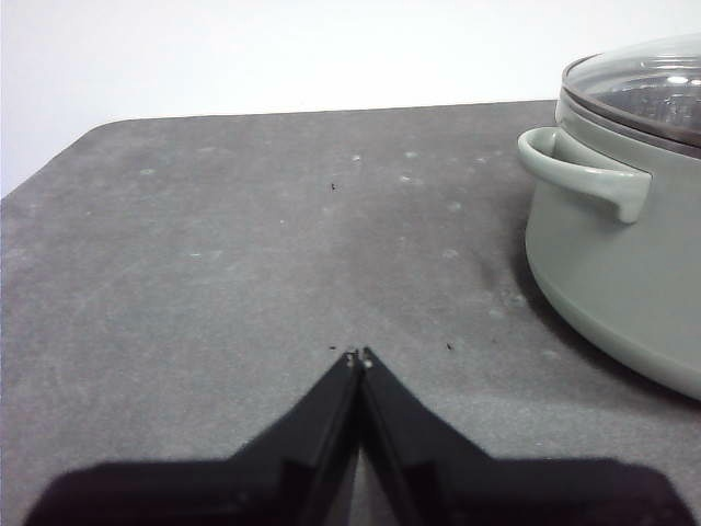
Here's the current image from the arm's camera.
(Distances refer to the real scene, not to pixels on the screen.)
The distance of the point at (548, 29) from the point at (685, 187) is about 60.8 cm.
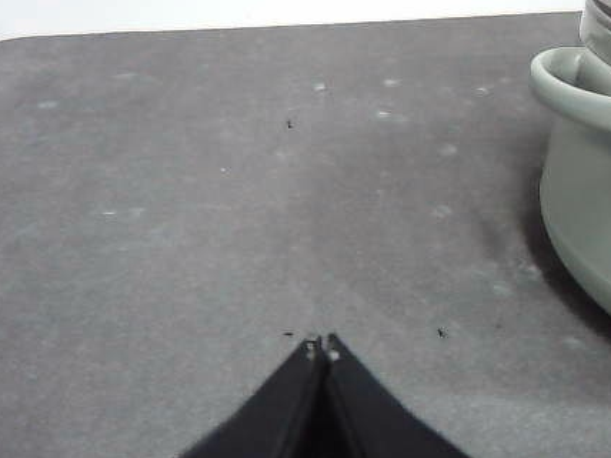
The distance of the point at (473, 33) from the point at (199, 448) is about 68.9 cm.
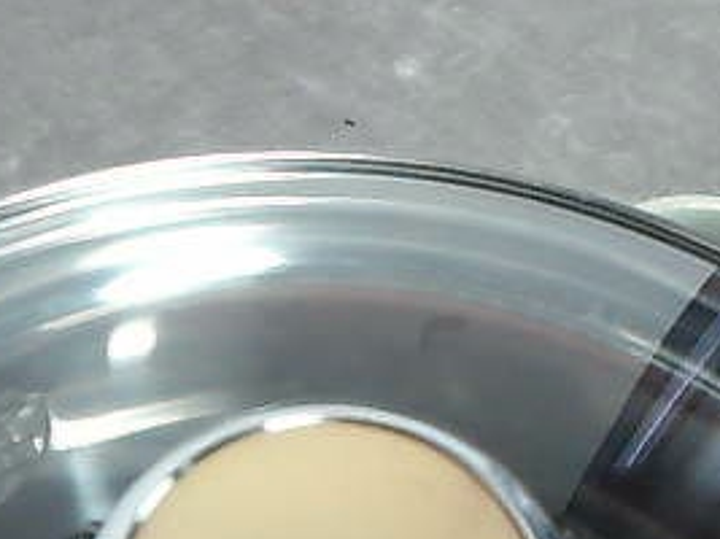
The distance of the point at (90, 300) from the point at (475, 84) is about 30.0 cm.
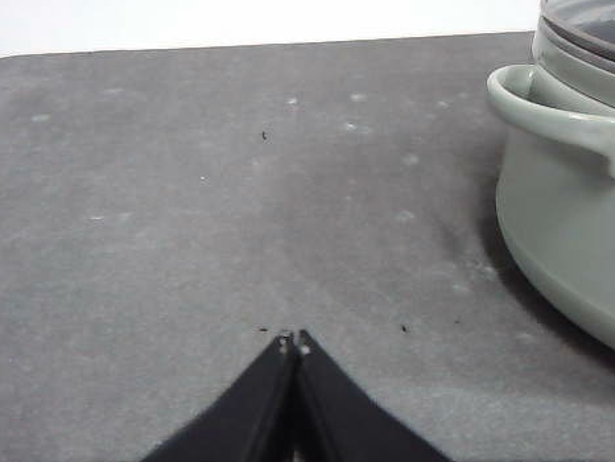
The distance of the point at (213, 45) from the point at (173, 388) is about 57.1 cm.
